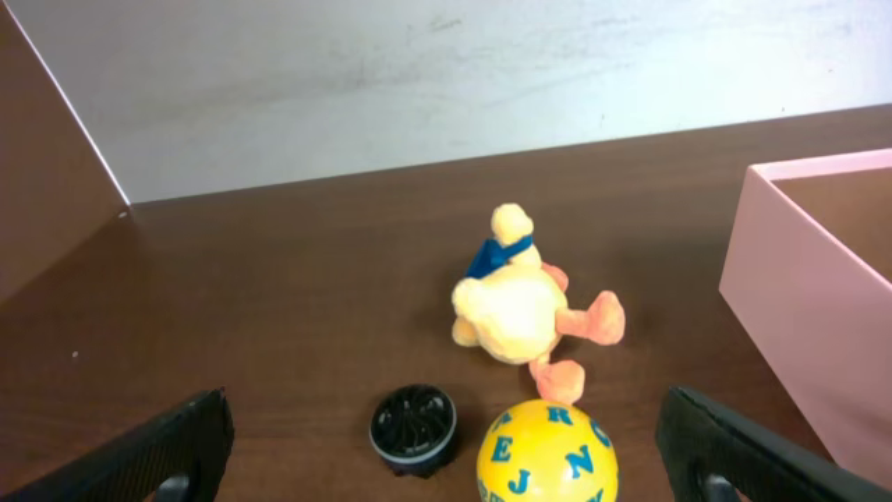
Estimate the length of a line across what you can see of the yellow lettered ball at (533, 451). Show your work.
Real size ~ 6.4 cm
Endpoints: (480, 451), (613, 451)
Size in pixels = 613 - 480 = 133 px
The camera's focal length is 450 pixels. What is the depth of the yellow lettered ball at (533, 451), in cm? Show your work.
Distance from the camera = focal length * real size / size in pixels = 450 * 6.4 / 133 = 21.7 cm
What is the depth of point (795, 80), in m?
0.55
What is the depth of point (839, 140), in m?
0.50
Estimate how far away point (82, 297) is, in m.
0.48
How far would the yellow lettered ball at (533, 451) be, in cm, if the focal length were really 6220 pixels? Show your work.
Distance from the camera = focal length * real size / size in pixels = 6220 * 6.4 / 133 = 299.3 cm
